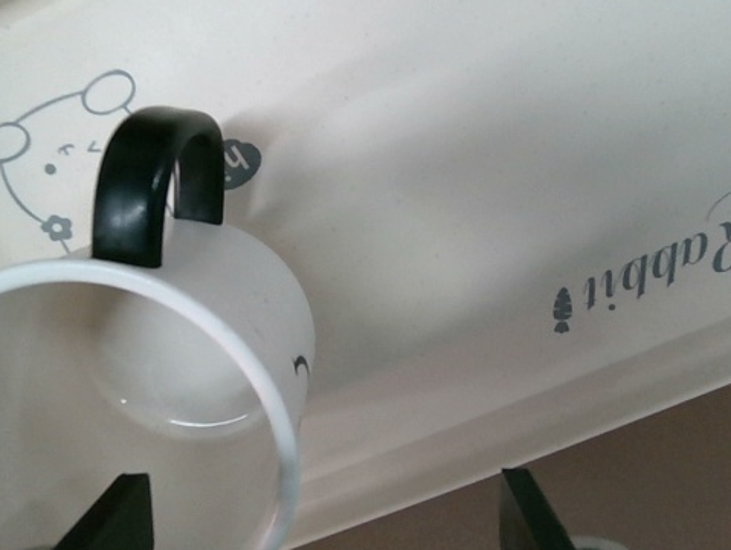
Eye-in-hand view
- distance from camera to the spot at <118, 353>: 21.8 cm
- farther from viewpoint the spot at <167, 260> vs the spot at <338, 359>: the spot at <338, 359>
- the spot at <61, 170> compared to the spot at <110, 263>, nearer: the spot at <110, 263>
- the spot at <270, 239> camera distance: 20.8 cm
